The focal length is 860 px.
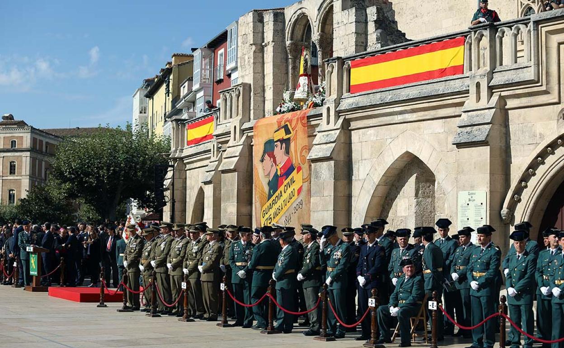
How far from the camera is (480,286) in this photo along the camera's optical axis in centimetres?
1248

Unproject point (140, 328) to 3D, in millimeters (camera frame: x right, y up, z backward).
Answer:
(-2446, -2664, -14883)

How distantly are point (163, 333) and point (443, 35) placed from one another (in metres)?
8.05

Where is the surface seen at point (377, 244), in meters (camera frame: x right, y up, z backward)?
(1.51, -1.11, -13.65)

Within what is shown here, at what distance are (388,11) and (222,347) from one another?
12.8 m

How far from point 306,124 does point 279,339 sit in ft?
26.3

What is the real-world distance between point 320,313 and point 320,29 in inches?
449

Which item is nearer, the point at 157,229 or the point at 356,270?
the point at 356,270

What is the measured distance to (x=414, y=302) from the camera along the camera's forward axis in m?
12.4

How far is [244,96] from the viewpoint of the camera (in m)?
24.5

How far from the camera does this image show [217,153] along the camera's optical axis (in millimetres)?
25672

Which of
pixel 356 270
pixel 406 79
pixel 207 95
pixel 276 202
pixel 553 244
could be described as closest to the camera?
pixel 553 244

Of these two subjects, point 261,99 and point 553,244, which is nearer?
point 553,244

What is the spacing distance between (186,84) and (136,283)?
38423 mm

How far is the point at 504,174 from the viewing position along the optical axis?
15.7 m

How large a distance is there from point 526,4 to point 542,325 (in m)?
11.5

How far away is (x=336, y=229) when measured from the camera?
1451 cm

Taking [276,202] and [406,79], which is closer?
[406,79]

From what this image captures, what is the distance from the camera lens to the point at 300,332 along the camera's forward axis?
581 inches

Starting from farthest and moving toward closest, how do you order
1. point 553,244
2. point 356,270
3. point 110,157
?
point 110,157 → point 356,270 → point 553,244

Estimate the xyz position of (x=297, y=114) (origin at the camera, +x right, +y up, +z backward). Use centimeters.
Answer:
(38, 145, -2097)

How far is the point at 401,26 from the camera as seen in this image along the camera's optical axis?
25.1 meters

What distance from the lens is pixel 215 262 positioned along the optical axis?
16156mm
